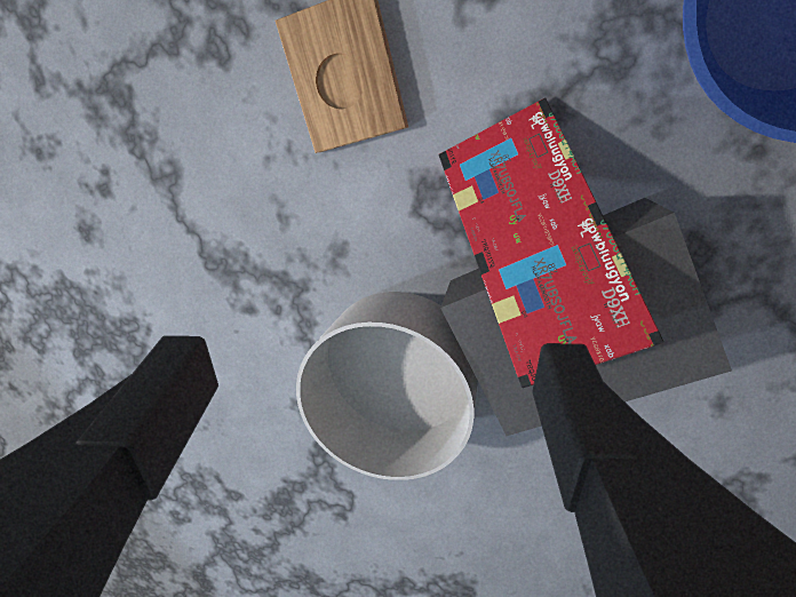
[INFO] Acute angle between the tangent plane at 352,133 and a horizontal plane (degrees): 0
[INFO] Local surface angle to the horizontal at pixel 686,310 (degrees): 0
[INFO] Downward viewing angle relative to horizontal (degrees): 65
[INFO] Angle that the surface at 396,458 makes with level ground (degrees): 90
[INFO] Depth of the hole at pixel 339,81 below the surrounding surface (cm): 0.3
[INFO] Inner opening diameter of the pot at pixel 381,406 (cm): 11.6
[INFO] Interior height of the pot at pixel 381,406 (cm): 5.1
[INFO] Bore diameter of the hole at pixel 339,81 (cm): 3.2
